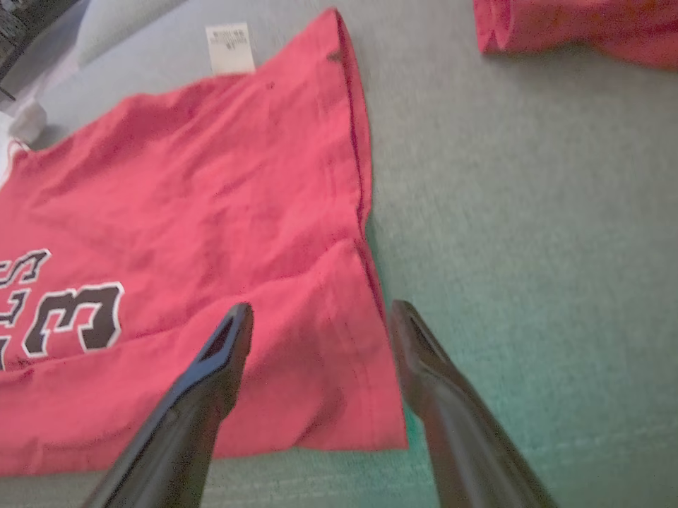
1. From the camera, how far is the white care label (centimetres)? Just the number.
23.1
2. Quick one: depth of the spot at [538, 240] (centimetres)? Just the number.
13.9
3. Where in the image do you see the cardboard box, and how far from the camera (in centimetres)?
No cardboard box in view.
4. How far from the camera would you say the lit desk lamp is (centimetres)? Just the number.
Not in this picture.
